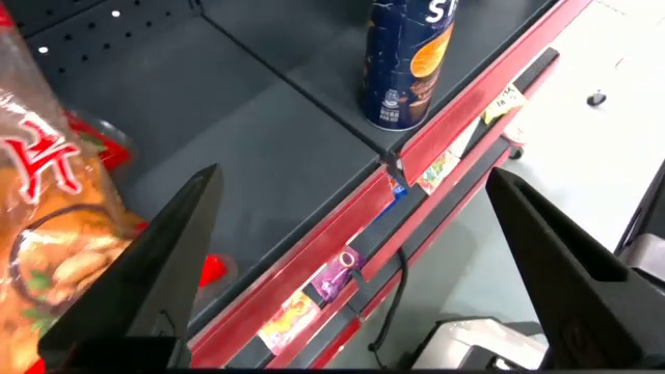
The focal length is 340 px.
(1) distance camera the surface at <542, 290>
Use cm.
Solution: Approximately 9.8 centimetres.
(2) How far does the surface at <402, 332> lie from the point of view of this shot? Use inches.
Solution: Approximately 43.5 inches.
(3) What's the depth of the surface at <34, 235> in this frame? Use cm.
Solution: Approximately 19.5 centimetres.
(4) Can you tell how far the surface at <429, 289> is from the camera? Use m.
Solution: Approximately 1.175 metres.
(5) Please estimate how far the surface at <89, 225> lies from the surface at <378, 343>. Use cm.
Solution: Approximately 97.3 centimetres.
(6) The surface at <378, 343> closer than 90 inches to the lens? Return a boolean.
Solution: True
